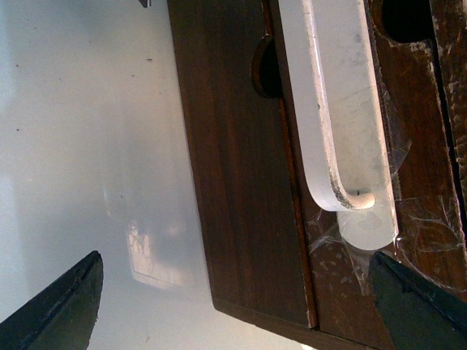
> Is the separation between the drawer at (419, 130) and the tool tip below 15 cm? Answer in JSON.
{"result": true}
